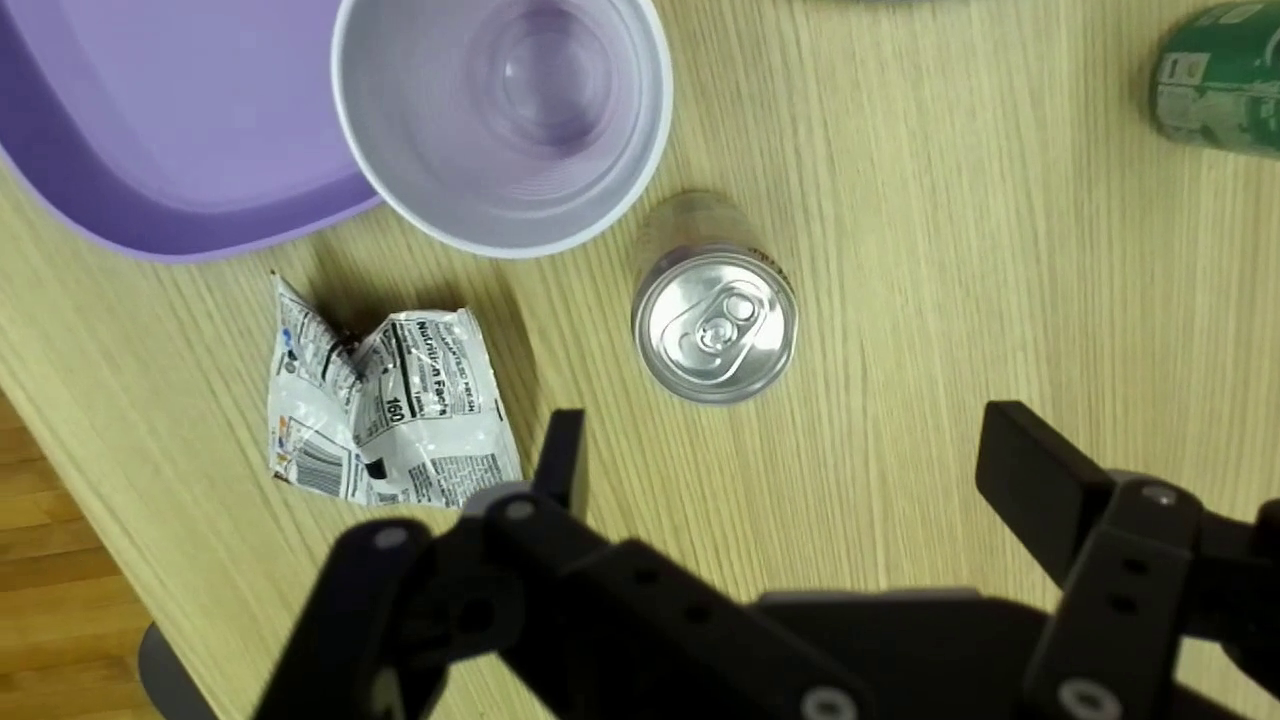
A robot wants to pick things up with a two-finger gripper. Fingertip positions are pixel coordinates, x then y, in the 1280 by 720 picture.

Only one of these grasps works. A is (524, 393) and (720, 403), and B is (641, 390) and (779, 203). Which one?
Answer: B

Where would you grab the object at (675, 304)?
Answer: [[608, 334], [808, 270]]

